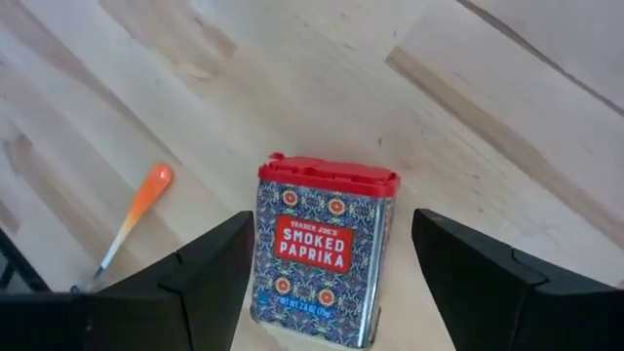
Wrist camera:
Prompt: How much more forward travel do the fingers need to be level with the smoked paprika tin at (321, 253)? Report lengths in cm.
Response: 2.9 cm

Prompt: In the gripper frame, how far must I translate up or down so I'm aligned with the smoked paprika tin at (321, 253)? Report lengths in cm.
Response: down 3.0 cm

